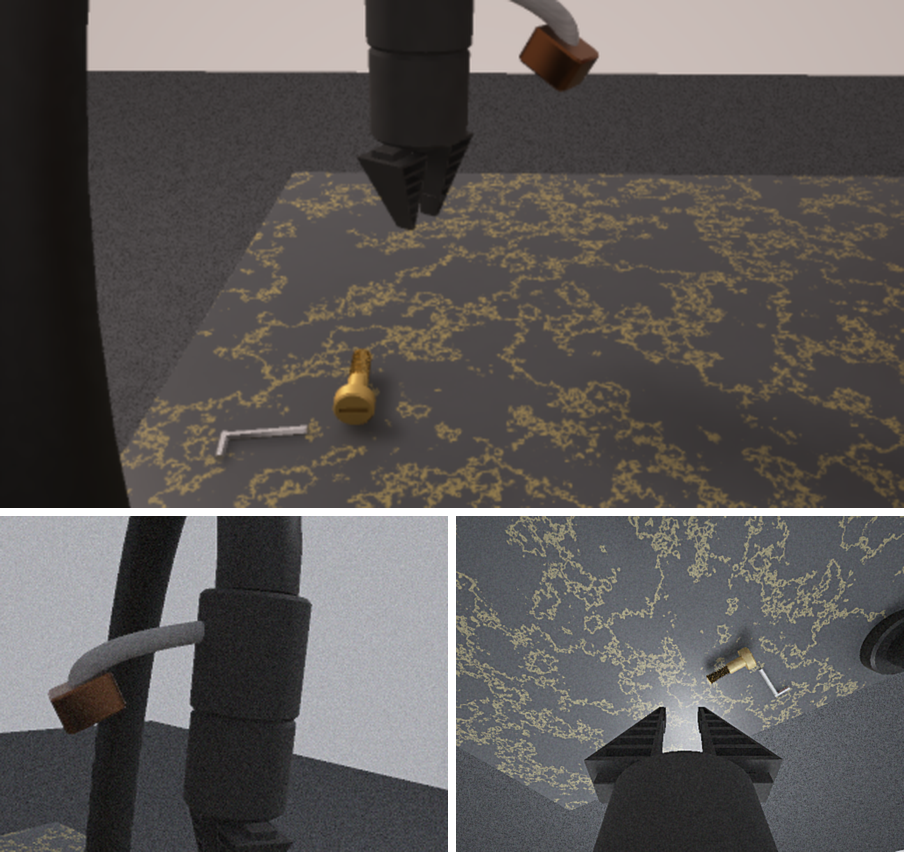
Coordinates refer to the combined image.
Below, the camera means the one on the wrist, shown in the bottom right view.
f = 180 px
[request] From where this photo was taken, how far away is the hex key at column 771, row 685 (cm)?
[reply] around 28.4 cm
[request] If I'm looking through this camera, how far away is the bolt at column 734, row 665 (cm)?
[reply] around 24.8 cm
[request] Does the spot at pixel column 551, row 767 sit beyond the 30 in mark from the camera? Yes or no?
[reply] no
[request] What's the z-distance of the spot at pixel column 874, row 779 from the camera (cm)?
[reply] around 177.8 cm
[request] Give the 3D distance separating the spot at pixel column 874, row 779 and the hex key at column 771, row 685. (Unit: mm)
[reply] around 2483 mm
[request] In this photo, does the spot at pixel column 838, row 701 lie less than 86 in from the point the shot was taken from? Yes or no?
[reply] yes
